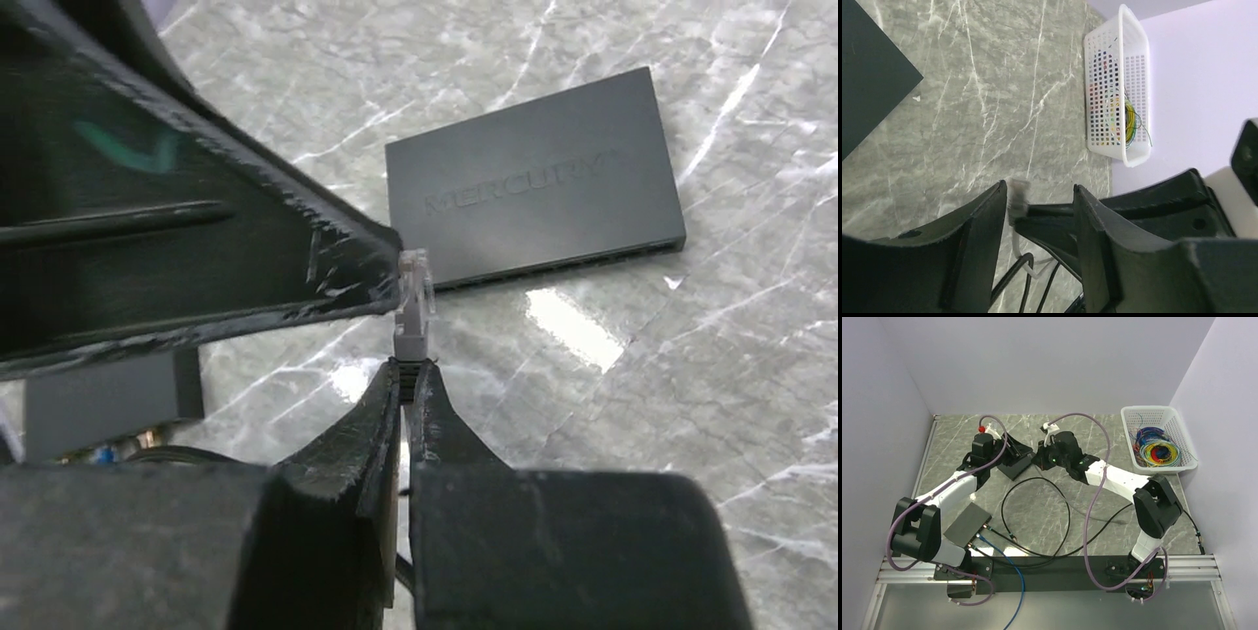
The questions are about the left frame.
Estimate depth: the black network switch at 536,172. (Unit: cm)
28.6 cm.
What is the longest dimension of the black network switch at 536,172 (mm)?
157 mm.
